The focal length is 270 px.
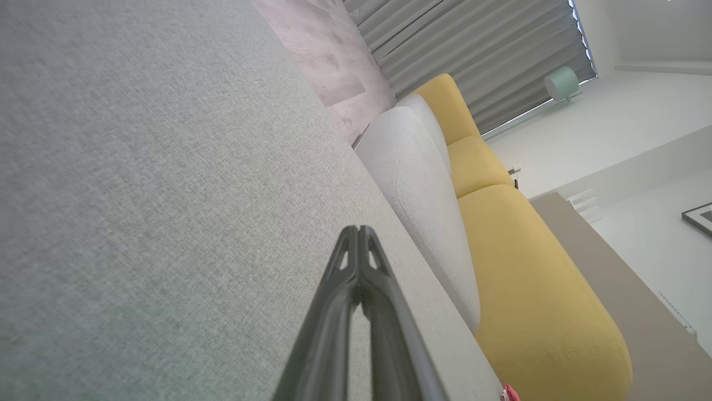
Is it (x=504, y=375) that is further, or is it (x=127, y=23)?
(x=504, y=375)

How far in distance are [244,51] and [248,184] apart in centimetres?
16.0

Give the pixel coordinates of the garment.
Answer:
[509, 393]

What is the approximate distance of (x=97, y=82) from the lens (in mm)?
130

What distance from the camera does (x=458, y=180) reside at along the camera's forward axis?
1871mm

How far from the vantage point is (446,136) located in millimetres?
2683

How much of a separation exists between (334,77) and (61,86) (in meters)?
1.72

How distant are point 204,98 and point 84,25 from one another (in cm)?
6.9

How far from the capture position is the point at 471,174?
183.5cm

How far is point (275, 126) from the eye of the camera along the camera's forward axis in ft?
0.78

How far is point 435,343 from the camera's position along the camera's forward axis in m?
0.31

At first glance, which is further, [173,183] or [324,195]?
[324,195]

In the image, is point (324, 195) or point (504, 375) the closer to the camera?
point (324, 195)

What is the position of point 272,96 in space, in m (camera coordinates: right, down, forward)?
(-0.080, -0.112, 0.260)

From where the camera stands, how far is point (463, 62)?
123.70 inches

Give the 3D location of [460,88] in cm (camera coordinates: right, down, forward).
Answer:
(127.6, -149.8, 327.2)

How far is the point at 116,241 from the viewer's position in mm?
111

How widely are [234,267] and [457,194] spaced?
1750mm
